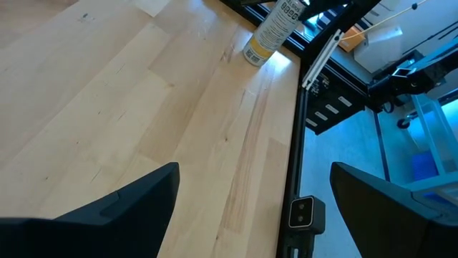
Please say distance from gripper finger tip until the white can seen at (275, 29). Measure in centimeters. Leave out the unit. 38.1
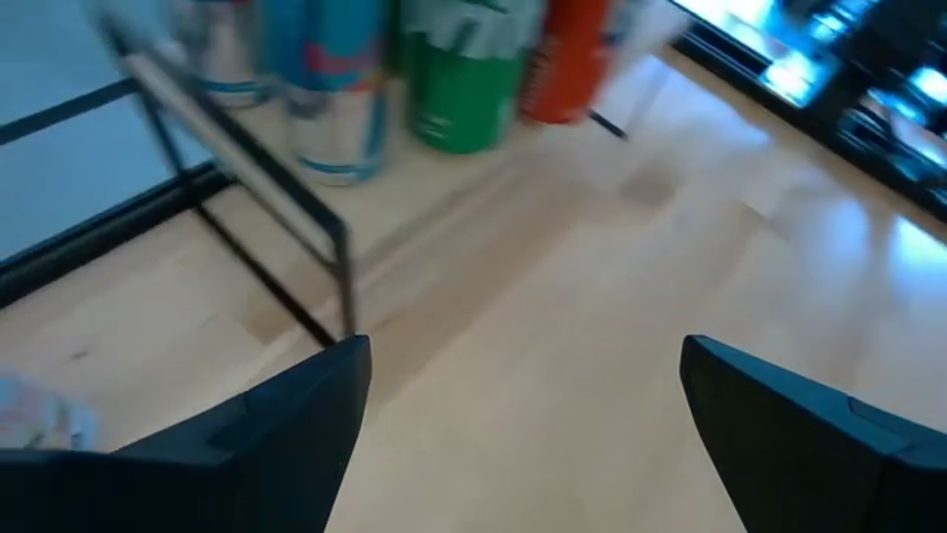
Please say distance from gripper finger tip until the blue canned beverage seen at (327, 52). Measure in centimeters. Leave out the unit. 15.7
